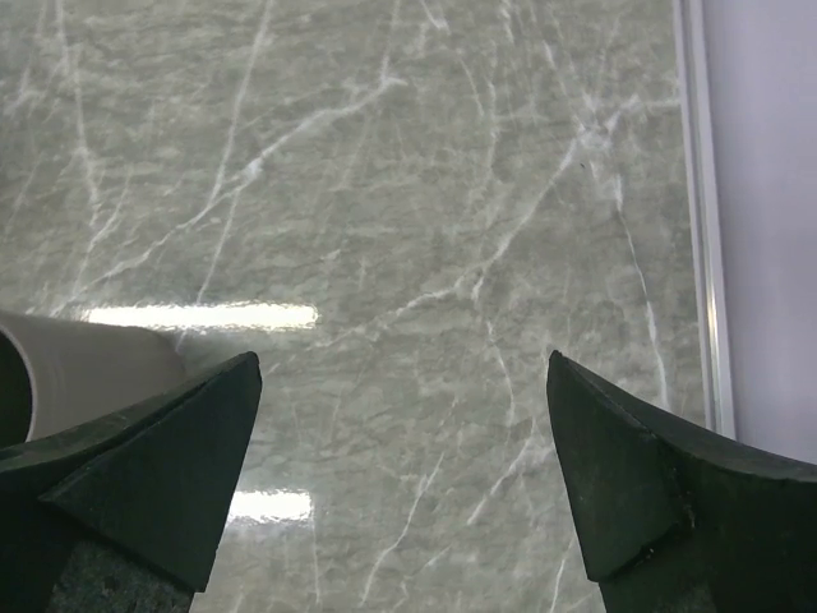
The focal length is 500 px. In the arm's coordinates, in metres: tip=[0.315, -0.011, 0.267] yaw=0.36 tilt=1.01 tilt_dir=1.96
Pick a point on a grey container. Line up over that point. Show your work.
Grey container: at (69, 373)
Where the gripper would land: (428, 369)
Offset right in the picture ≈ -0.199 m
Offset up in the picture ≈ -0.003 m
Picture right, in the arm's axes = (cos(yaw), sin(yaw)) = (cos(0.36), sin(0.36)) = (0.936, 0.352)
Picture up, in the arm's axes = (-sin(yaw), cos(yaw)) = (-0.352, 0.936)
Move = offset right * picture right + offset up * picture up = -0.199 * (0.936, 0.352) + (-0.003) * (-0.352, 0.936) = (-0.185, -0.073) m
Target = tip + move = (0.315, -0.011) + (-0.185, -0.073) = (0.130, -0.084) m
Length of the move = sqrt((-0.185)^2 + (-0.073)^2) = 0.199 m
Lined up to begin with (within 0.02 m)? 0.199 >= 0.02, so no
